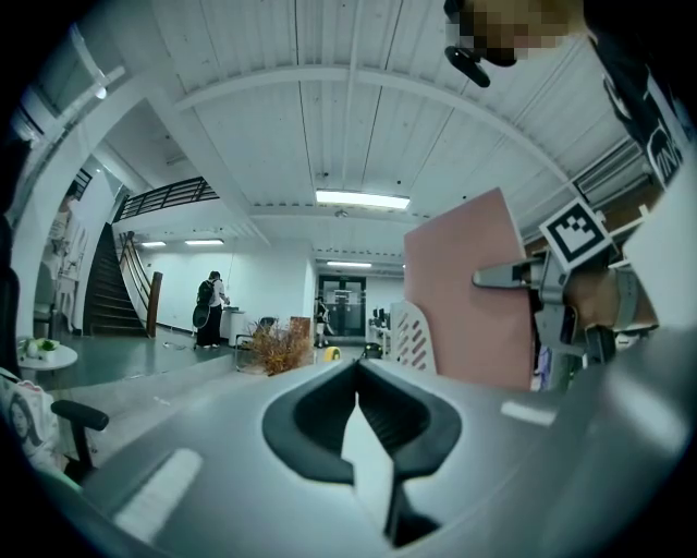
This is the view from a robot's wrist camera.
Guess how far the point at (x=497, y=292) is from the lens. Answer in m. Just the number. 0.184
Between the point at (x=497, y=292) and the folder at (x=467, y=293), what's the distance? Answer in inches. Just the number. 1.9
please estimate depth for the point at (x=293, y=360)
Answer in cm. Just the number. 44.1
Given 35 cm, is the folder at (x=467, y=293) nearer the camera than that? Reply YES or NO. YES
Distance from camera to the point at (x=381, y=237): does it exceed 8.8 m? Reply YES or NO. NO
